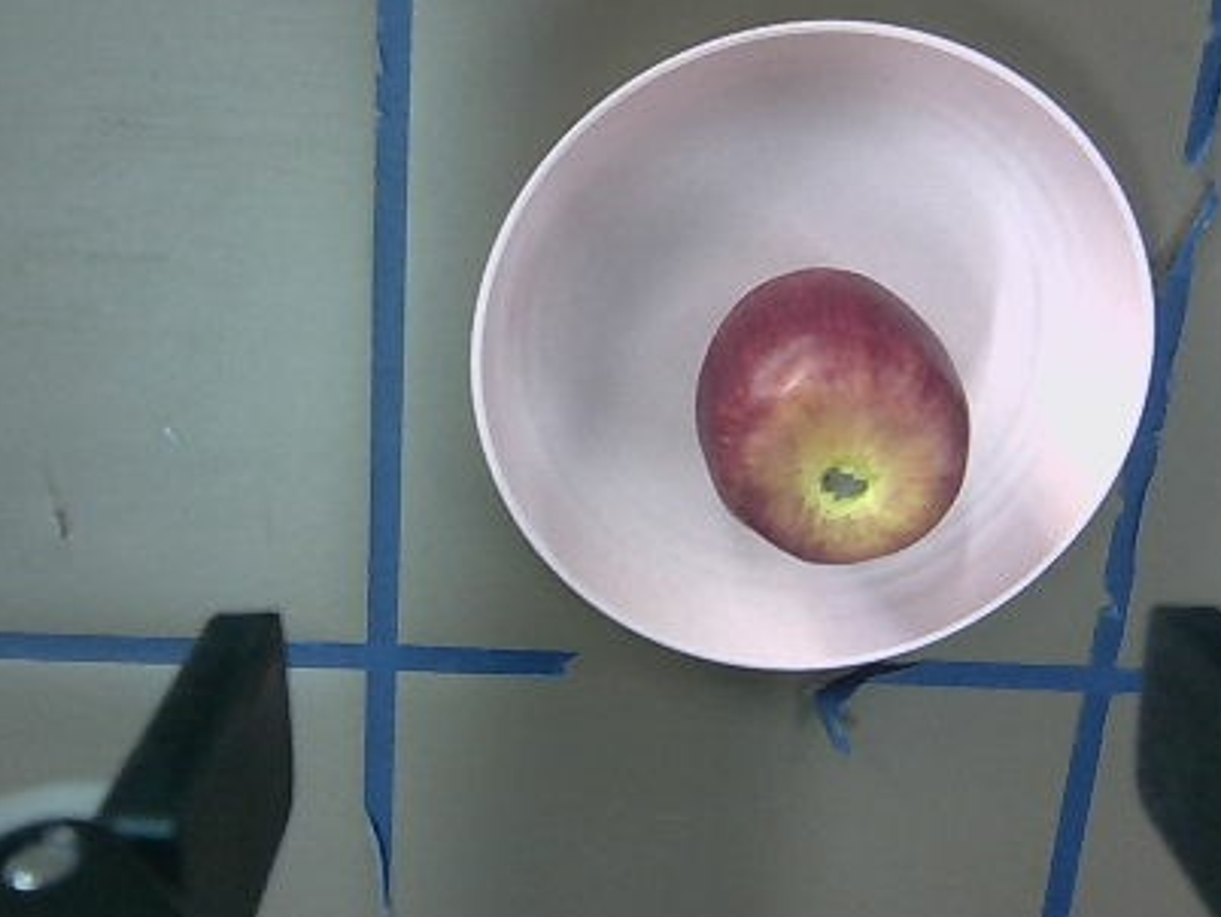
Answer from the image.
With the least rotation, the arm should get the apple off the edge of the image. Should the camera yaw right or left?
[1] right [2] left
2
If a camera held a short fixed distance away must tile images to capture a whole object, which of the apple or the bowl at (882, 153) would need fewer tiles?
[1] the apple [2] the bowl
1
